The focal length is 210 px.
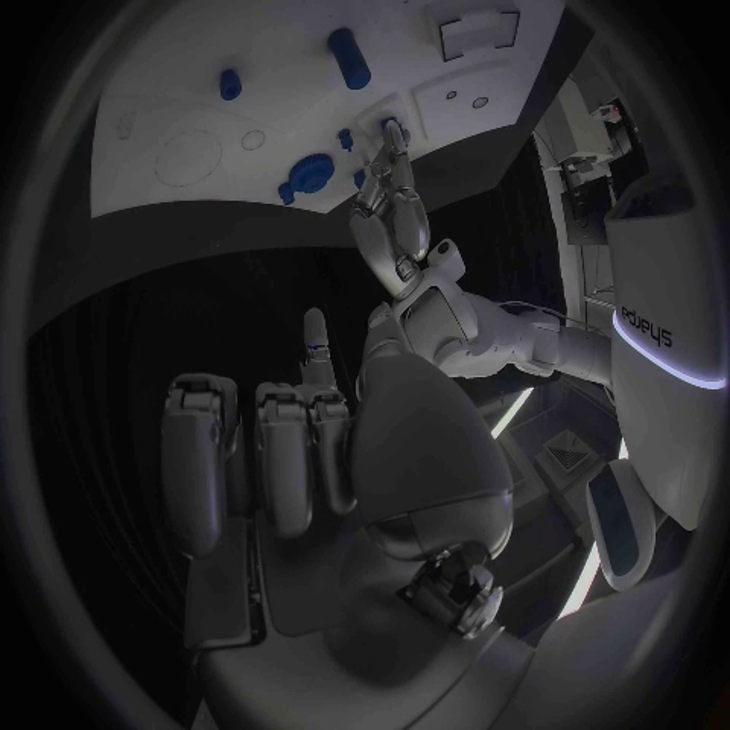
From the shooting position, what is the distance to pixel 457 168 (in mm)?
345

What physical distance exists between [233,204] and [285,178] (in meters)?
0.074

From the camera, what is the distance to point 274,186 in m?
0.218

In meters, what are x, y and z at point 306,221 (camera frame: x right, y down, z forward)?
(-0.113, -0.242, 0.382)

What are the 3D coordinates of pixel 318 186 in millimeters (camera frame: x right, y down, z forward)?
(-56, -193, 233)

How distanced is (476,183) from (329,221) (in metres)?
0.458

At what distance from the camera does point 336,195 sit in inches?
12.78

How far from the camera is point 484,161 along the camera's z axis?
0.329m

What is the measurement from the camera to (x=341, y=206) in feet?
1.235

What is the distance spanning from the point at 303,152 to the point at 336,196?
15.9 centimetres

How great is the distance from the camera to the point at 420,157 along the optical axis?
27.7cm

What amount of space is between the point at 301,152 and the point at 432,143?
8.11 inches

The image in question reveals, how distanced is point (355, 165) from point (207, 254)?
27.4 centimetres

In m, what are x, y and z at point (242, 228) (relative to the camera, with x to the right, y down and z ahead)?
(-0.194, -0.179, 0.275)

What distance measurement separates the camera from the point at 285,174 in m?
0.204

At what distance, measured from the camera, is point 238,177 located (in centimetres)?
16.4

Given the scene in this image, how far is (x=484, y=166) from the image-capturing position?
13.85 inches

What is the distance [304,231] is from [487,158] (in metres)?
0.446
